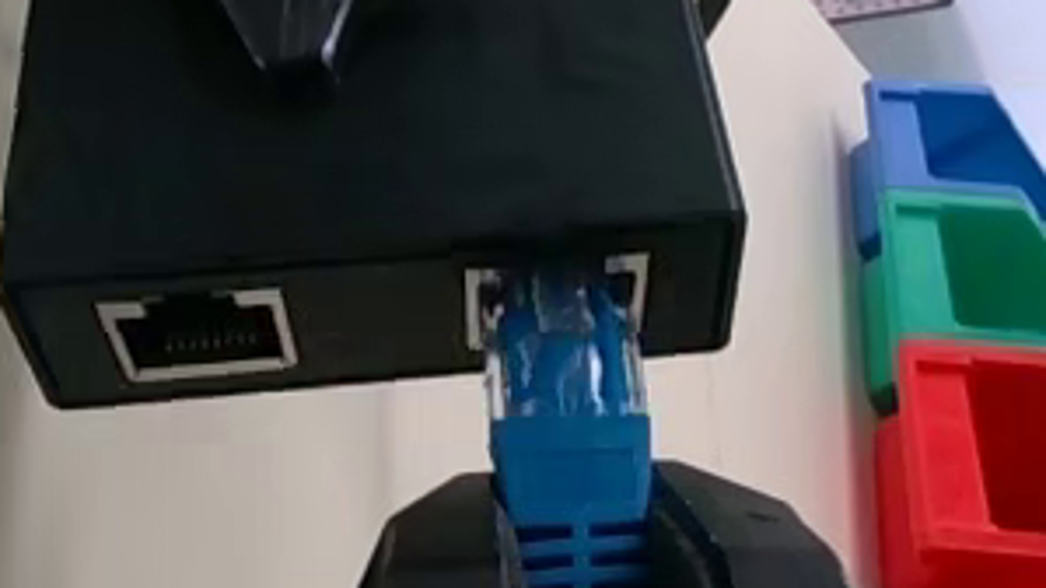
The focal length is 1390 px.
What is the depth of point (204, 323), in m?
0.116
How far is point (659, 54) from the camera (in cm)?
11.8
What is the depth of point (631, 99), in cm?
11.5
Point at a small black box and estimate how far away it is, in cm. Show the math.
Position in the image: (215, 232)
Edge pixels: (13, 156), (712, 88)
Size in pixels = sqrt((712 - 13)**2 + (156 - 88)**2) = 702 px
Actual size ~ 5.9 cm
Depth = focal length * actual size / size in pixels = 1390 * 5.9 / 702 = 11.7 cm
